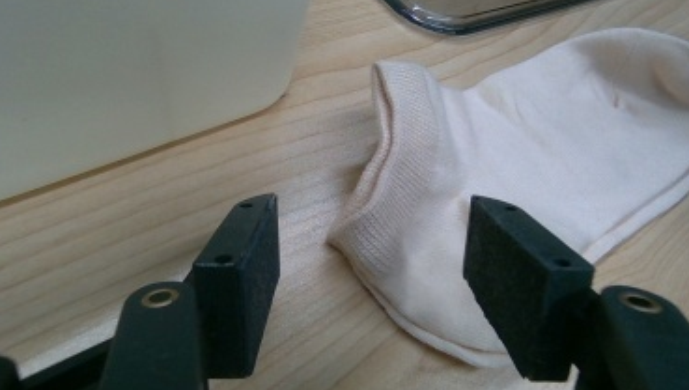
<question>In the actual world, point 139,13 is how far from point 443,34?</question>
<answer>Around 15.6 cm.</answer>
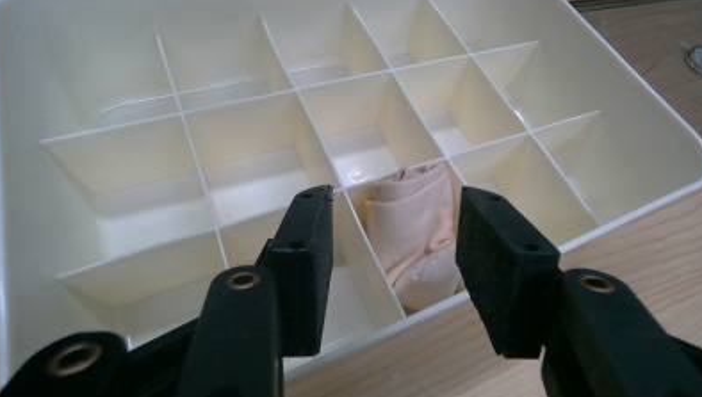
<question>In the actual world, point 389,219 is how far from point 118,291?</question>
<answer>Around 12.3 cm.</answer>
